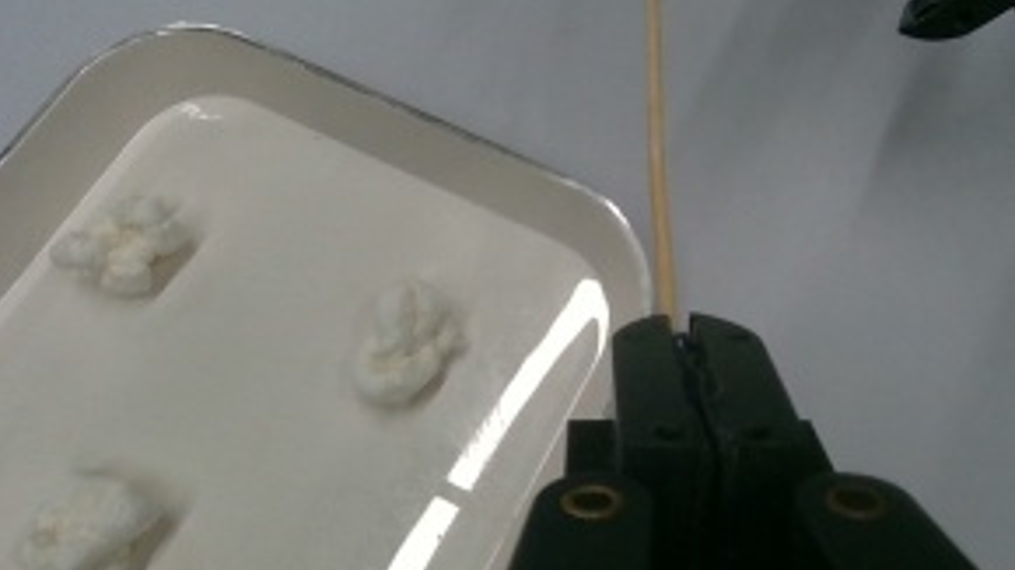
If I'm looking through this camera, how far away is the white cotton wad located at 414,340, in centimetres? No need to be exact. The z-distance from the camera to the white cotton wad located at 414,340 is 16 centimetres.
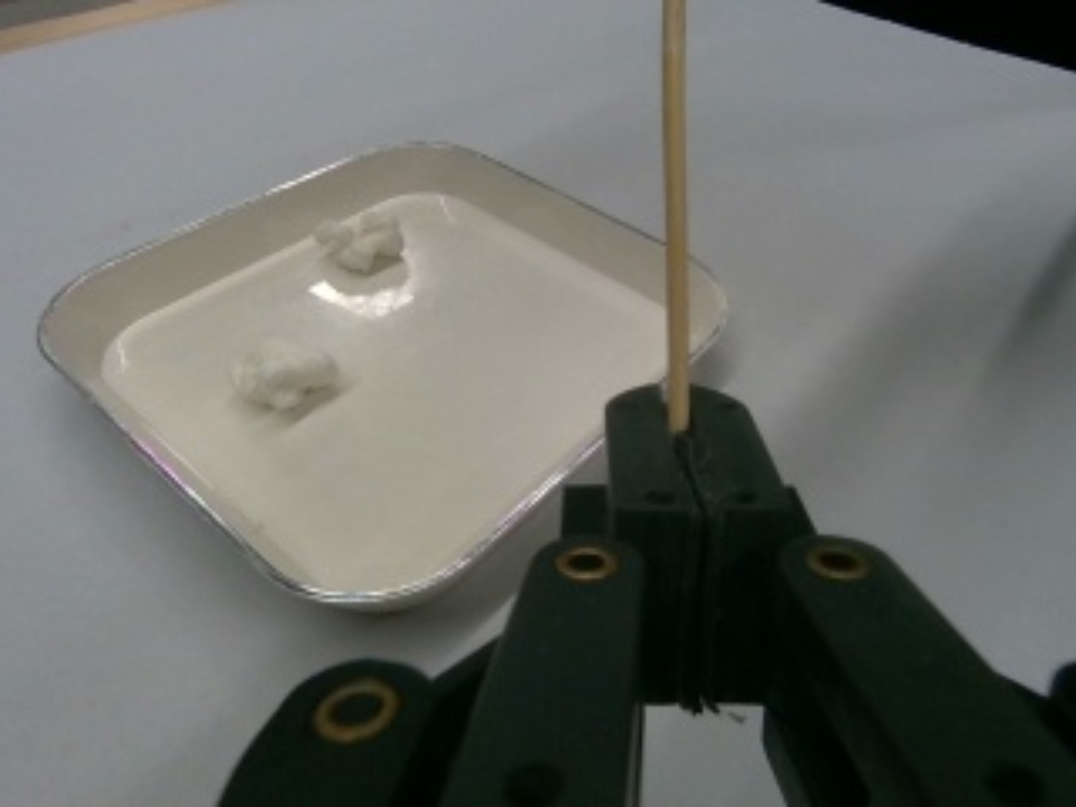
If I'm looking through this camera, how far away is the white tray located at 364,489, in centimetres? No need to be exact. The z-distance from the camera to the white tray located at 364,489 is 18 centimetres.
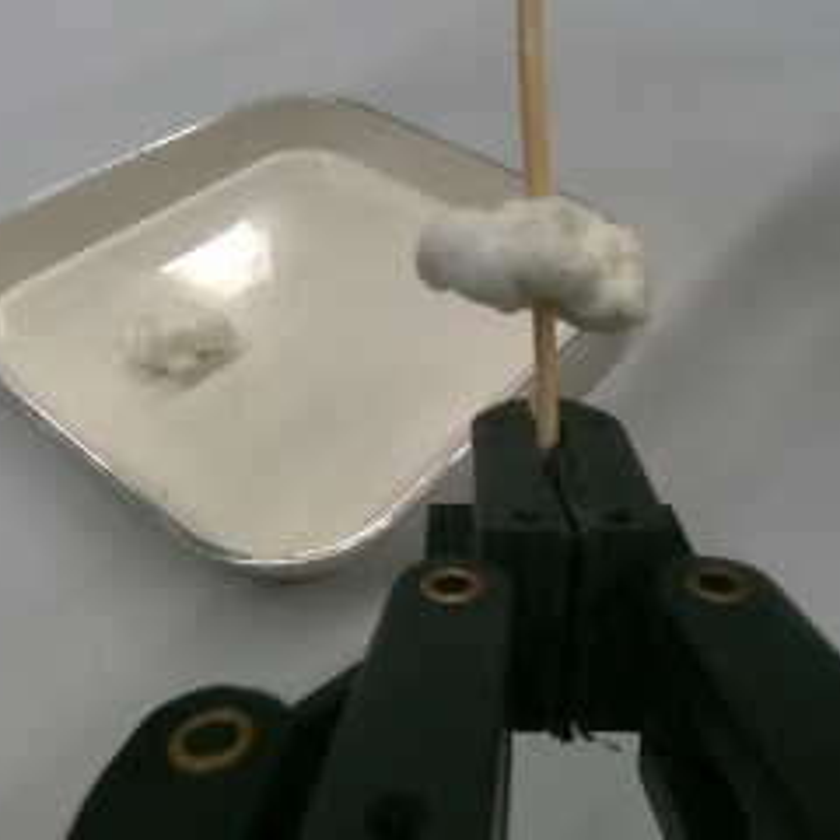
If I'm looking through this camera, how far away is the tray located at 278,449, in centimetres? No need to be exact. The z-distance from the camera to the tray located at 278,449 is 18 centimetres.
